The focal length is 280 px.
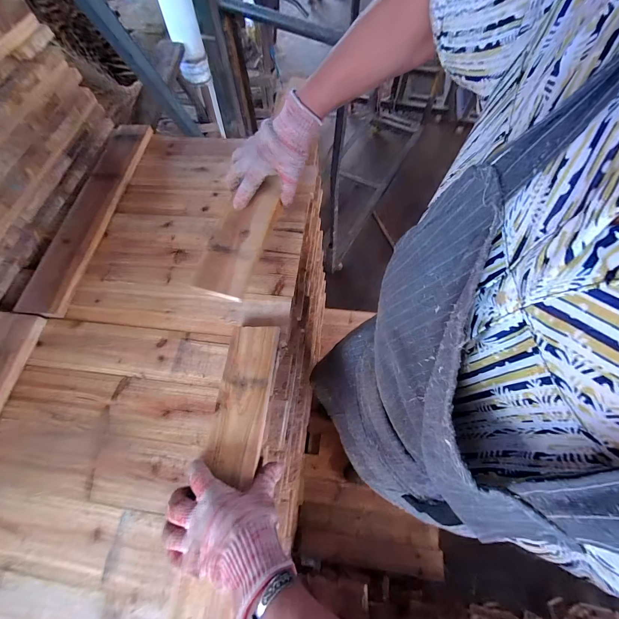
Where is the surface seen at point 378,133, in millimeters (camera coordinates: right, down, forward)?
(567, -1450, 2308)

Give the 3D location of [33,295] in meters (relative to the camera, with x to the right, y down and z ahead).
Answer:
(-0.483, -0.025, 0.491)

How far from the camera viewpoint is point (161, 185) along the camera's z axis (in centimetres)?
61.8

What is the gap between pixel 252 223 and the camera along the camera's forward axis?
451 mm

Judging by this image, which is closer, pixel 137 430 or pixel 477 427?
pixel 477 427

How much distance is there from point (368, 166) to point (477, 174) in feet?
7.728

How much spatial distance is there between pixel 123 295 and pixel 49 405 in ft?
0.647

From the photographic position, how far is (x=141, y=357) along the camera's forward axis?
0.453m

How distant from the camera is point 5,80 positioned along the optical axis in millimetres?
484

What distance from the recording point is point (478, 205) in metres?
0.177

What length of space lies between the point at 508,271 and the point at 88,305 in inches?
24.03

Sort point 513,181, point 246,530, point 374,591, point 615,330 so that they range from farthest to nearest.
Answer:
point 374,591
point 246,530
point 513,181
point 615,330

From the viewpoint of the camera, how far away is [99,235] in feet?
1.847

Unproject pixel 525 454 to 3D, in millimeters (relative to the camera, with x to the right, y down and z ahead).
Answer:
(116, 78, 151)

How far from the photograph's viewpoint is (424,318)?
234 mm

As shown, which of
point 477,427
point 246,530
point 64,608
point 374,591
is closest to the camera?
point 477,427

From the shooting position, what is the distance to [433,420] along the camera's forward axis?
18.9 cm

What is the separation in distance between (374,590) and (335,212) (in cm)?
141.6

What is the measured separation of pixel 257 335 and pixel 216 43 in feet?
7.488

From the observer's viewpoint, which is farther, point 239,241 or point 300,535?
point 300,535

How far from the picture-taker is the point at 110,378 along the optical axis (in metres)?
0.441

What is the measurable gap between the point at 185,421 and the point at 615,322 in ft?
1.479

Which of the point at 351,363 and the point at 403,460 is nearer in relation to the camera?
the point at 403,460
